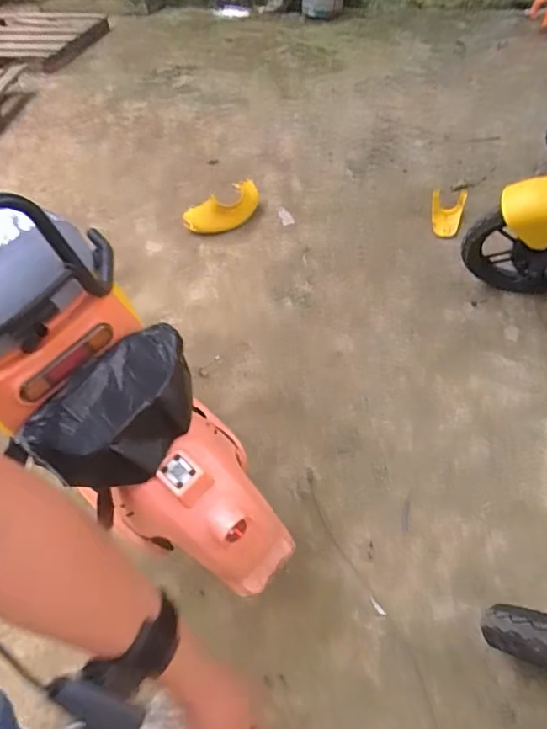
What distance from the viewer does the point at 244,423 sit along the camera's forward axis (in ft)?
4.193

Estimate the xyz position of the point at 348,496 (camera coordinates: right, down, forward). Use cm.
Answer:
(17.6, 30.7, 114.2)

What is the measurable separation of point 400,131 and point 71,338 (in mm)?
1957

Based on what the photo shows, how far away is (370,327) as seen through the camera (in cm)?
148.1

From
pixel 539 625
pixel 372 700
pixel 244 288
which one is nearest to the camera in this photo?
pixel 539 625

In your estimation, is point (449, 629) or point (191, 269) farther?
point (191, 269)

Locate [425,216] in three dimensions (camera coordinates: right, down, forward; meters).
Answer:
(0.555, -0.539, 1.796)

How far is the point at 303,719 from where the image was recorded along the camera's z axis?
0.874m

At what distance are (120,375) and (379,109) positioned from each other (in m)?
2.147

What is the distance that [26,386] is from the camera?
666mm

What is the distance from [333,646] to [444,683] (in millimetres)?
206

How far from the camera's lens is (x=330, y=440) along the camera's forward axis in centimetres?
123.8

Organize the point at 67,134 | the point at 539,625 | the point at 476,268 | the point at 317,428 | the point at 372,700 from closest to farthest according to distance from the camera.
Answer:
the point at 539,625 → the point at 372,700 → the point at 317,428 → the point at 476,268 → the point at 67,134

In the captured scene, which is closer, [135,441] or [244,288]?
[135,441]

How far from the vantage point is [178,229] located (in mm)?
1861

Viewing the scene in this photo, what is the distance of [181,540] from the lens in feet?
2.497

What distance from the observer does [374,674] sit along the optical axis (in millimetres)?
904

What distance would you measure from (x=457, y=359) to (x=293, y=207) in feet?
3.038

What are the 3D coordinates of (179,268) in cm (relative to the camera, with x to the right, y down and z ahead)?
(-32.6, -33.2, 172.4)

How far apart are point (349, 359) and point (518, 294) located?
57.0 centimetres

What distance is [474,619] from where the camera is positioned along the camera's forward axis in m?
0.936

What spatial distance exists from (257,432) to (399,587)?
49.0 cm

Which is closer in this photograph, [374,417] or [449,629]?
[449,629]
